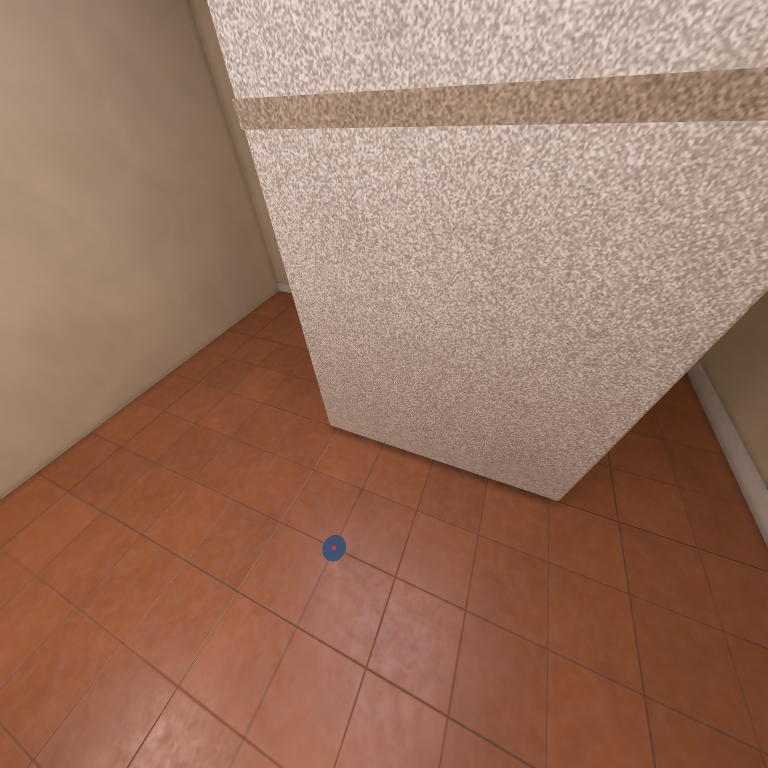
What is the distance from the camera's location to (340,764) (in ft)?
2.90

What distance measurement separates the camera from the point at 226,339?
2495mm

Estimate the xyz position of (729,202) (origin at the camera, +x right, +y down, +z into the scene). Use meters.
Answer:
(0.653, -0.343, 0.537)

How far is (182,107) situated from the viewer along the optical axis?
185.8 centimetres

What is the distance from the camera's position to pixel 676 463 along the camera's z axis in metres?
1.53

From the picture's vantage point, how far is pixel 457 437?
4.418 feet

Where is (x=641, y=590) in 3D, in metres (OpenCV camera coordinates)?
(1.049, 0.841, 1.156)

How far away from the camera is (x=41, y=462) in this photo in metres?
1.65

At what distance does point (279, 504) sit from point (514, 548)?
45.10 inches

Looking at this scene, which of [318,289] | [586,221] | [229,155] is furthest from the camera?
[229,155]

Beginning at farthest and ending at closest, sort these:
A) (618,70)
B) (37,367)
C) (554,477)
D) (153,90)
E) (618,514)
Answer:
(153,90), (37,367), (618,514), (554,477), (618,70)

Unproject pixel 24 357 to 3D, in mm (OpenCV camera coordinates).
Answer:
(-1882, -139, 1487)

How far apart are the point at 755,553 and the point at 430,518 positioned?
1.39 meters

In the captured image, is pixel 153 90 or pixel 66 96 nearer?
pixel 66 96

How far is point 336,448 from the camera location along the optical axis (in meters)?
1.68

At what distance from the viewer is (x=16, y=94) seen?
4.163ft

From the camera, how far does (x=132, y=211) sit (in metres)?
1.75

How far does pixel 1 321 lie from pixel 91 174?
2.937 ft

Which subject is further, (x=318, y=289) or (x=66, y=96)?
(x=66, y=96)

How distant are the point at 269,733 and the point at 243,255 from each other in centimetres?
296.4

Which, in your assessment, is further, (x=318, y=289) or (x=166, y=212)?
(x=166, y=212)

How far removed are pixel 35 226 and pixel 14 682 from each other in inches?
76.77

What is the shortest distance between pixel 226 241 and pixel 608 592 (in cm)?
326.3
